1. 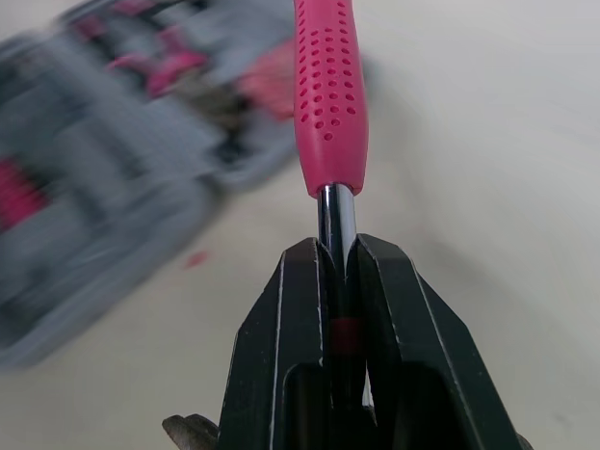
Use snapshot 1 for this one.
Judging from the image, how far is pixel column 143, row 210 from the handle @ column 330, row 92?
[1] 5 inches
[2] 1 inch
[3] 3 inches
1
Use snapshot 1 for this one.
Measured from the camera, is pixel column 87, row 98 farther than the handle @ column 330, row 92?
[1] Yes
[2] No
1
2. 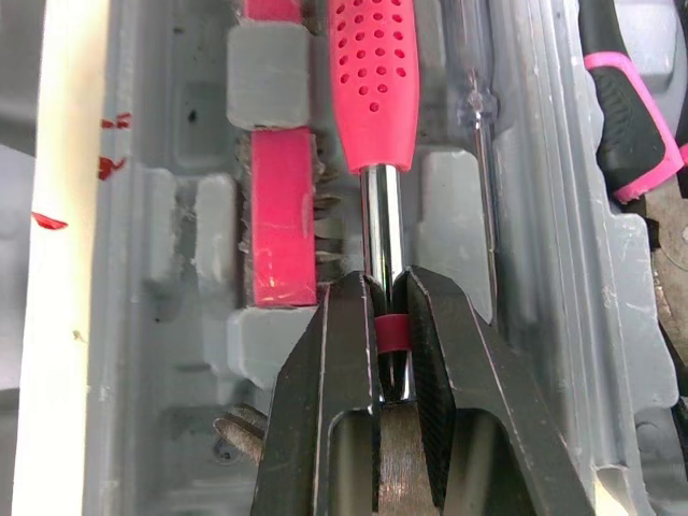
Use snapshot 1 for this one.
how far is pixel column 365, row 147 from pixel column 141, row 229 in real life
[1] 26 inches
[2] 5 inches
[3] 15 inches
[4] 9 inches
2
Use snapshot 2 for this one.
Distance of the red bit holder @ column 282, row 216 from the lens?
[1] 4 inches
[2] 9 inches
1
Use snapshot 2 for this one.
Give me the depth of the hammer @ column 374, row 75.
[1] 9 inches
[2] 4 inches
2
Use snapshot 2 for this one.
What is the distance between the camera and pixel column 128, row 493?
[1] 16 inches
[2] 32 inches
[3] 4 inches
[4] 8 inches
3
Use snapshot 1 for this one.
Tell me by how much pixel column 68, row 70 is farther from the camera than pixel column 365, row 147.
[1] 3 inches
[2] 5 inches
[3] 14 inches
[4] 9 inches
2
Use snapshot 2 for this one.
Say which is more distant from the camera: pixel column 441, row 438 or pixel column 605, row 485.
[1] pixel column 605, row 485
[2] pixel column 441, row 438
1
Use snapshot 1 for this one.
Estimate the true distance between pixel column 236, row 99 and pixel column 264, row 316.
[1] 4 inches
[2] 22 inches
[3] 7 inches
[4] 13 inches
3
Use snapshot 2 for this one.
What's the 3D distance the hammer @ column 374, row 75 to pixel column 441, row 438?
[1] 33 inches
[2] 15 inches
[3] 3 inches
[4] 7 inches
3
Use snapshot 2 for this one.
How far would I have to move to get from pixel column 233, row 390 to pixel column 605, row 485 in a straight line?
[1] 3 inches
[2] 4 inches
2
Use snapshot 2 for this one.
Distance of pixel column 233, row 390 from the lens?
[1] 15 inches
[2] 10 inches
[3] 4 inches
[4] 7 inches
3
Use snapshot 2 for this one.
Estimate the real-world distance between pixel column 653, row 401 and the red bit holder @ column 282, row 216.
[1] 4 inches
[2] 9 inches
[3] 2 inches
1
